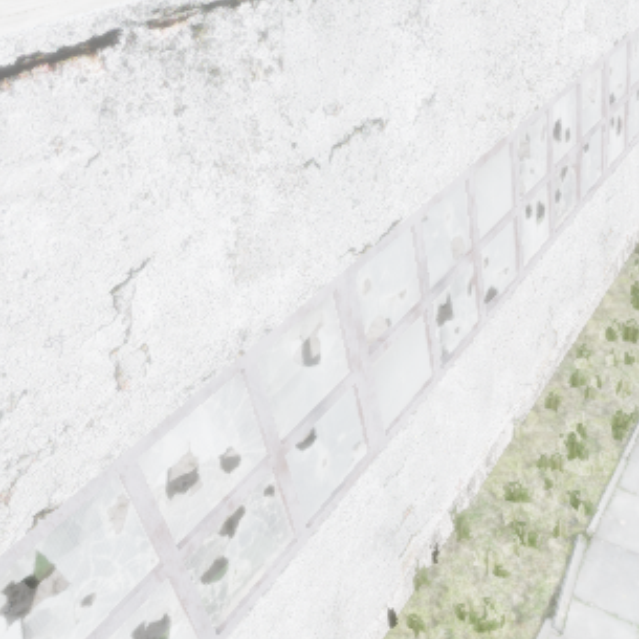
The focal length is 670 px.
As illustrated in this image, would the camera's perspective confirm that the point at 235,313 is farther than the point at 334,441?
No

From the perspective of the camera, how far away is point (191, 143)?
4.80 meters

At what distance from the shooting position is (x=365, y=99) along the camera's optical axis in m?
6.20

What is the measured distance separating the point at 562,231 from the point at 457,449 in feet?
14.3

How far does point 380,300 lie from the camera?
607 inches

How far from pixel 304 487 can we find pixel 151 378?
6725mm

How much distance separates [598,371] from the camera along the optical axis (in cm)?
1215

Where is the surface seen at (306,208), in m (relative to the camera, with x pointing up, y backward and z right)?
(1.00, -5.91, -0.10)

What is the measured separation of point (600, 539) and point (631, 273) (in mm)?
6952

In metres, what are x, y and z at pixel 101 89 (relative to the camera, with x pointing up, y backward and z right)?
(1.45, -4.18, -1.34)

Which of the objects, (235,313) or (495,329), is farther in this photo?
(495,329)

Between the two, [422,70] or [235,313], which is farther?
[422,70]

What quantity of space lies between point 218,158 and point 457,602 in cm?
699

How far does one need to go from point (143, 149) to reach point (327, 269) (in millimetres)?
2322

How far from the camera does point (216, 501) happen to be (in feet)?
20.0

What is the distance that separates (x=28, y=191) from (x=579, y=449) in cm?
918

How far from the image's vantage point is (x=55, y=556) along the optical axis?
11.0 m

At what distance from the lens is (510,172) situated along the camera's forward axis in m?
9.28

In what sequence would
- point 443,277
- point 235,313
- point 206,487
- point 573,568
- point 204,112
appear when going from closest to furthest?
point 204,112
point 235,313
point 443,277
point 573,568
point 206,487

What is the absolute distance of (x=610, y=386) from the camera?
1179 cm

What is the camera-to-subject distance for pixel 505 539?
978 centimetres

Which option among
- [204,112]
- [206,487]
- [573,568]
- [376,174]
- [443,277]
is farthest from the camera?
[206,487]

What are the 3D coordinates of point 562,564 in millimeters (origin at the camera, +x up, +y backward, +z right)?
(-3327, -9260, 3358)
